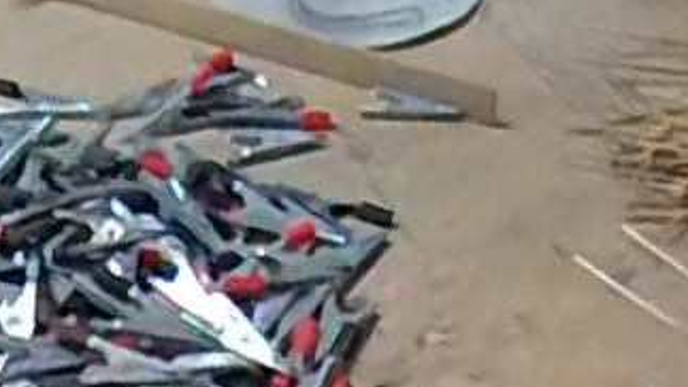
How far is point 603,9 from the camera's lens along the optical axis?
60.4 cm

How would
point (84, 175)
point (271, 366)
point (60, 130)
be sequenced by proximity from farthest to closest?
1. point (60, 130)
2. point (84, 175)
3. point (271, 366)

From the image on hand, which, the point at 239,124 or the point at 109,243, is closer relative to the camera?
the point at 109,243

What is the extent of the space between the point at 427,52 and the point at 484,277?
146 mm

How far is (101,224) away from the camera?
0.434 meters

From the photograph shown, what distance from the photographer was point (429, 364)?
426mm

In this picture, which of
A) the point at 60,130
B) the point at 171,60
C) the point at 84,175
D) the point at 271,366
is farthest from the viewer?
the point at 171,60

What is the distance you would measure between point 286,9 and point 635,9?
172 mm

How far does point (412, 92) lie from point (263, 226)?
10.5 cm

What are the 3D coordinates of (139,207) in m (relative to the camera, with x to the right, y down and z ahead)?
(-0.075, 0.005, 0.464)

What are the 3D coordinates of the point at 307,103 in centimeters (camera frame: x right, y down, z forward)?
(-1.5, -3.9, 53.5)

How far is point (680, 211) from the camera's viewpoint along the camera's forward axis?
19.03 inches

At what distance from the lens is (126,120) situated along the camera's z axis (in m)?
0.530

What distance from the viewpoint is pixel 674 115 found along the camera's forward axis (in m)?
0.515

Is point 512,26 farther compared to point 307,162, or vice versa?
point 512,26

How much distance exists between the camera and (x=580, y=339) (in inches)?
17.06

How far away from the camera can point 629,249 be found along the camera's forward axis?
0.470 meters

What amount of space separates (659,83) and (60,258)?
0.273m

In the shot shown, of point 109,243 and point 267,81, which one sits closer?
point 109,243

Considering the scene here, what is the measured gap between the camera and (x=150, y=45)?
57.9 cm

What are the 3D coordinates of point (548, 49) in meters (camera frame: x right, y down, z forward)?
(0.096, -0.067, 0.575)

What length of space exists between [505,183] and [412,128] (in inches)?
2.05

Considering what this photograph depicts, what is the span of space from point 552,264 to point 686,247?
58mm
